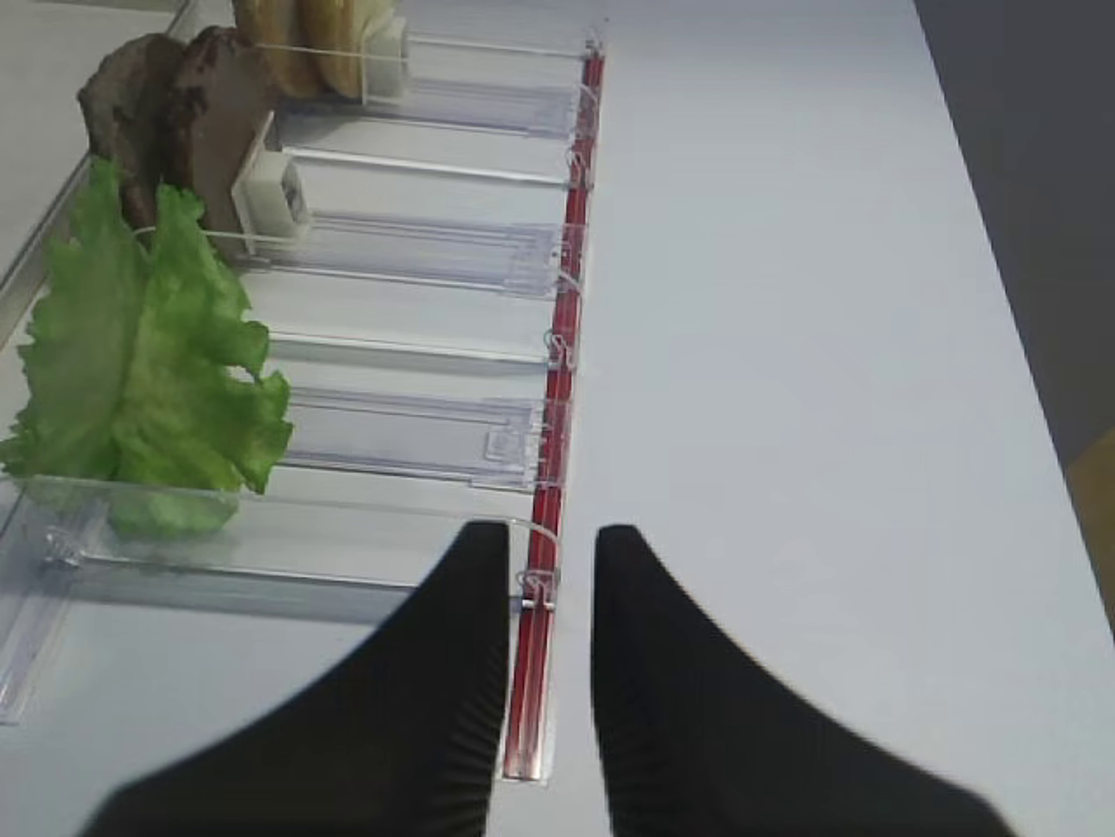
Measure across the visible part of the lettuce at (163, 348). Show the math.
Actual size: about 9.6 cm
Endpoints: (137, 481), (194, 197)
Size in pixels = sqrt((194 - 137)^2 + (481 - 197)^2) = 290 px
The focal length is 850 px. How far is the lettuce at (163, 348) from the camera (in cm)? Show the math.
Depth = focal length * actual size / size in pixels = 850 * 9.6 / 290 = 28.1 cm
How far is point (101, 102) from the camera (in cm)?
31.1
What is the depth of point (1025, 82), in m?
0.760
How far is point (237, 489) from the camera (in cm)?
28.9
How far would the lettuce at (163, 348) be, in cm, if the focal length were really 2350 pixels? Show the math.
Depth = focal length * actual size / size in pixels = 2350 * 9.6 / 290 = 77.8 cm
